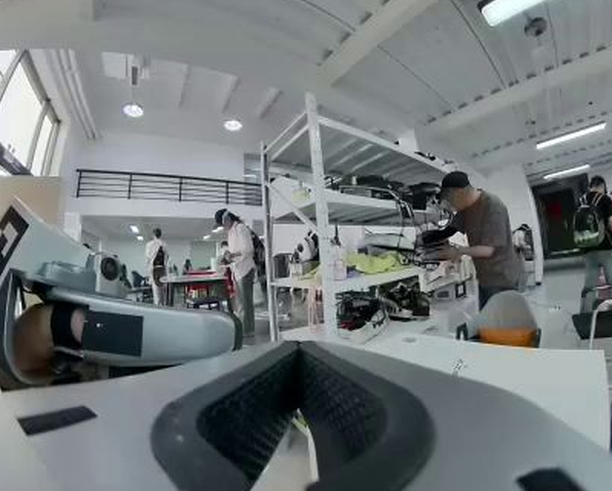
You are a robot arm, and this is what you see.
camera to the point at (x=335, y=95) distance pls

About 1.924 meters.

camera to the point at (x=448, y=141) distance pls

About 3.411 meters.

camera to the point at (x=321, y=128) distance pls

About 1.165 meters.

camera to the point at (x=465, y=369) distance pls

About 0.611 meters.

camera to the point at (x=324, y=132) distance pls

About 1.218 meters.

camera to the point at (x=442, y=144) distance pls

About 3.494 meters.

